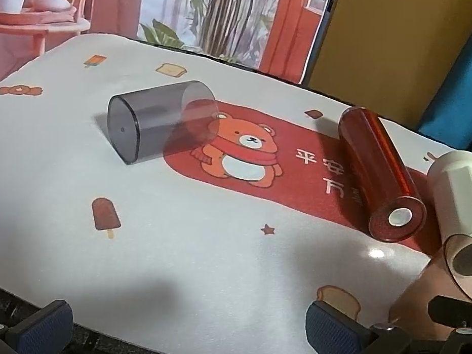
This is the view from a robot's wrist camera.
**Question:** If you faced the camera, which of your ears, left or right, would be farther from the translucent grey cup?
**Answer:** Left

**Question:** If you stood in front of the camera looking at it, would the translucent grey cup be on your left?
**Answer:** No

